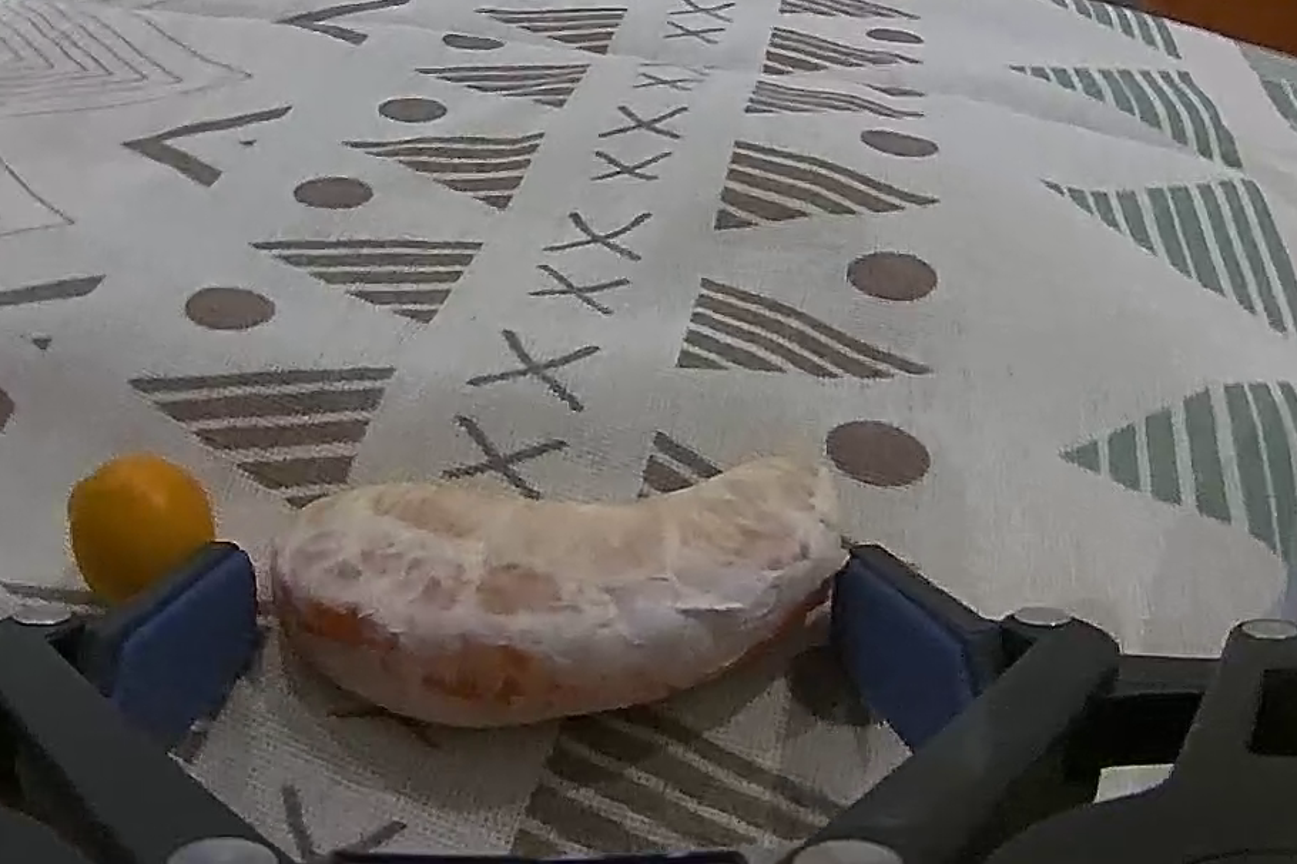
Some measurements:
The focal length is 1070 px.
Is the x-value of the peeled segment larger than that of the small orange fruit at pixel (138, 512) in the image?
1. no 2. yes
2.

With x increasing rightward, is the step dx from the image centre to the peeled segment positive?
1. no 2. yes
1.

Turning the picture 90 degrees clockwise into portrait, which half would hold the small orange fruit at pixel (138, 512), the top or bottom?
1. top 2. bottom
1.

